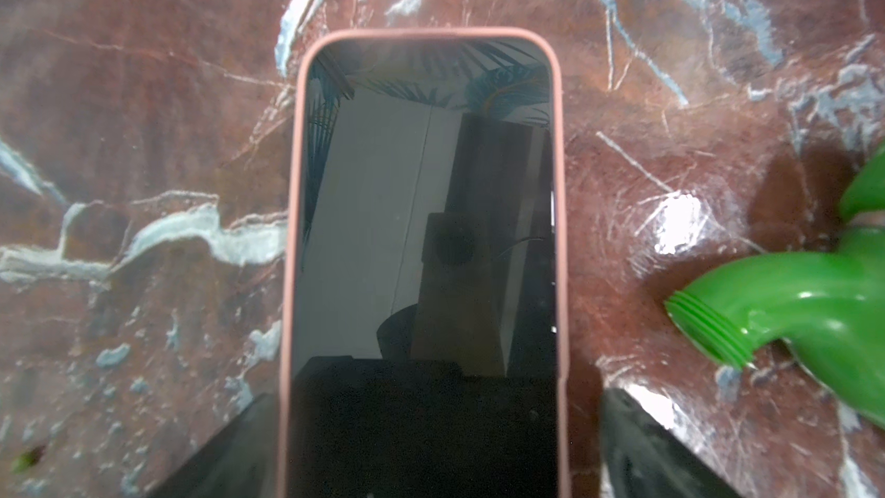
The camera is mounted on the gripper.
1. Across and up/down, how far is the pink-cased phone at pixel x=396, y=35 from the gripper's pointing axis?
left 12 millimetres, up 83 millimetres
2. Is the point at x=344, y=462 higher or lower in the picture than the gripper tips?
lower
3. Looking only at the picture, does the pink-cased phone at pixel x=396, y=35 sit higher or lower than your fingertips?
higher
